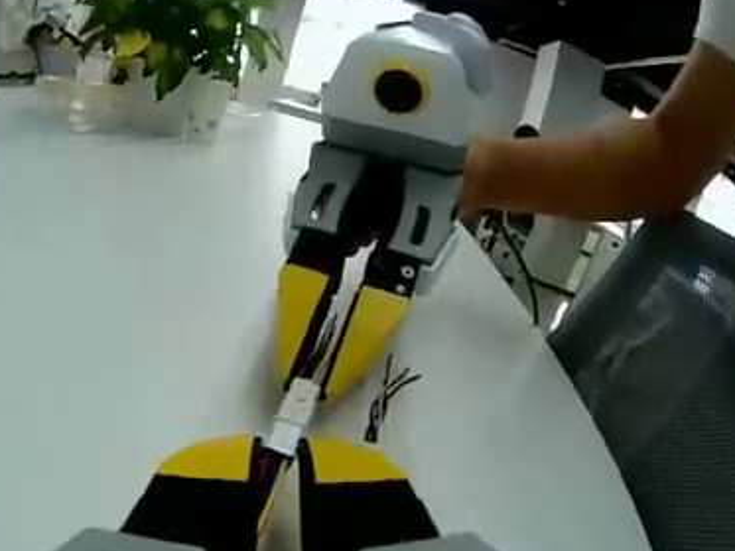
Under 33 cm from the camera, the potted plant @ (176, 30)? No
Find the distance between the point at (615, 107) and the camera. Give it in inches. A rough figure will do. About 173 in.
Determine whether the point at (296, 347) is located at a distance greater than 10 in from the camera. No
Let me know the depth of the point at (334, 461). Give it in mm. The camera is 91 mm from the point at (334, 461).
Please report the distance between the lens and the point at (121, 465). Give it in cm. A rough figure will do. 11 cm.
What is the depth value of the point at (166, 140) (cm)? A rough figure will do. Estimated at 59 cm.
